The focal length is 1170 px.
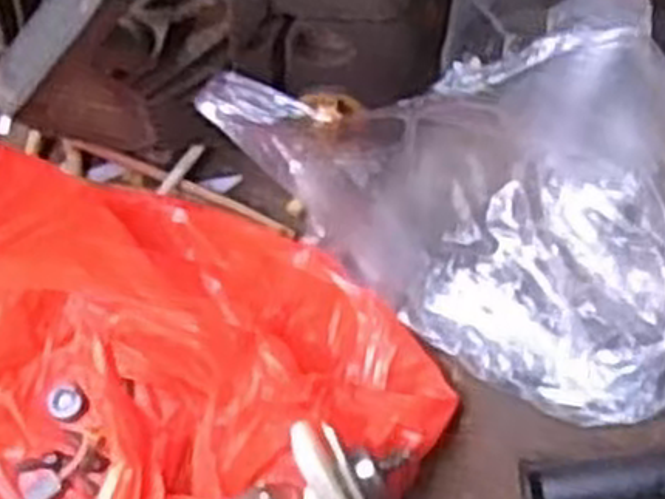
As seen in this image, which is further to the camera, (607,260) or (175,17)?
(607,260)

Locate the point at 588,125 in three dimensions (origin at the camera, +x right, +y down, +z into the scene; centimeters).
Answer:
(12.4, -6.0, 56.2)

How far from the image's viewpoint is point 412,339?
0.54 metres

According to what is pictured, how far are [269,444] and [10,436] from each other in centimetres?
12.2

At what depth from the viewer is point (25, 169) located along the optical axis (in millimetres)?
522

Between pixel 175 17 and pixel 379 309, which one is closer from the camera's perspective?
pixel 175 17

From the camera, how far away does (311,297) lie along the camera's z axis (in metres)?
0.55

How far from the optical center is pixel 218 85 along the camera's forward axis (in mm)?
503

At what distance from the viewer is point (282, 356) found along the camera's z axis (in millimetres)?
516

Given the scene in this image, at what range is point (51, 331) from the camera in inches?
22.07

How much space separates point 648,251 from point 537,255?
0.177 feet

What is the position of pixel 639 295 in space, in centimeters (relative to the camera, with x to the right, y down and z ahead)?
(14.5, 2.2, 55.1)

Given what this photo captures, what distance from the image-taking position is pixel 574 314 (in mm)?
543

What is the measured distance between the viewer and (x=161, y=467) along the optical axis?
0.53 metres

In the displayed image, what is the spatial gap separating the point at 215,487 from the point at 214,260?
104mm

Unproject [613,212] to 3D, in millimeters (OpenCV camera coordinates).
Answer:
(135, -18, 559)

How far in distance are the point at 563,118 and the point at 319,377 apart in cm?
17.4

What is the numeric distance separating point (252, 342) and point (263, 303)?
34 millimetres

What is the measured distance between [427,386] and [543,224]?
0.10 meters

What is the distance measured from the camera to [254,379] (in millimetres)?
517
